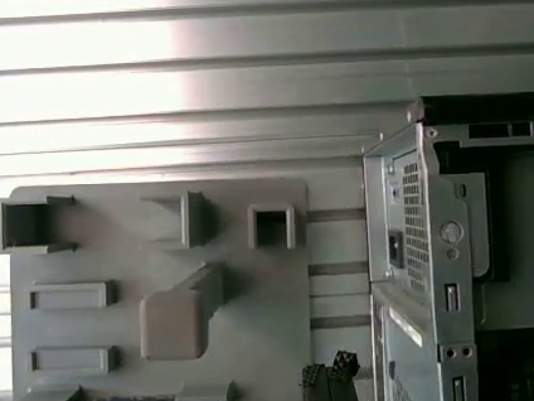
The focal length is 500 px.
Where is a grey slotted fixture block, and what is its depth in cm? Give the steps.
Position in the image: (175, 315)
Edge pixels: (140, 313), (213, 313)
Size in pixels = 213 - 140 = 73 px
Physical size ~ 3.5 cm
Distance = focal length * physical size / size in pixels = 500 * 3.5 / 73 = 24.0 cm
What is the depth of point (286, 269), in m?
0.368
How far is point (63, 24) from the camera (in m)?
0.377
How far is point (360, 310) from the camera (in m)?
0.374
